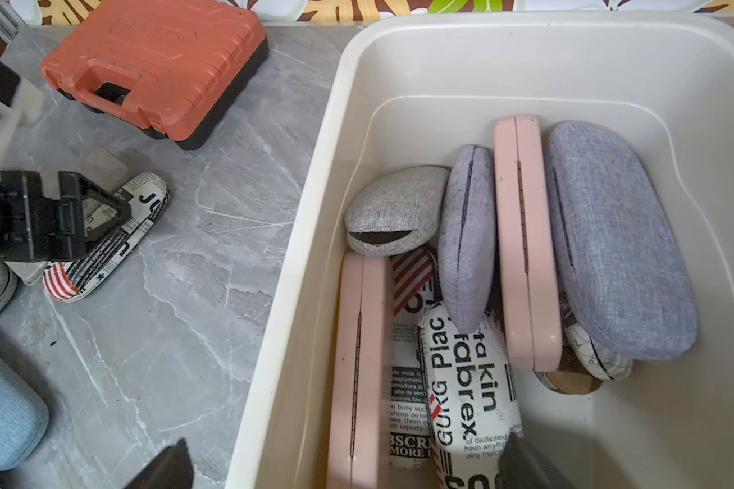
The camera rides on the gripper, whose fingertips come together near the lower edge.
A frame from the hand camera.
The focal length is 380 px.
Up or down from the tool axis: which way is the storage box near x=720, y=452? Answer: down
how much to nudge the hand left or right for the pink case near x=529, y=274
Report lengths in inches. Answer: right by 4.5 in
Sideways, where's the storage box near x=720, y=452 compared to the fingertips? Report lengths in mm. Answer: right by 177 mm
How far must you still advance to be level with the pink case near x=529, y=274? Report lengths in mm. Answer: around 134 mm
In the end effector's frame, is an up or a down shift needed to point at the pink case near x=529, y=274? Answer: down
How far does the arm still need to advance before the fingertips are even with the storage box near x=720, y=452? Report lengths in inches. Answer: around 2.2 in
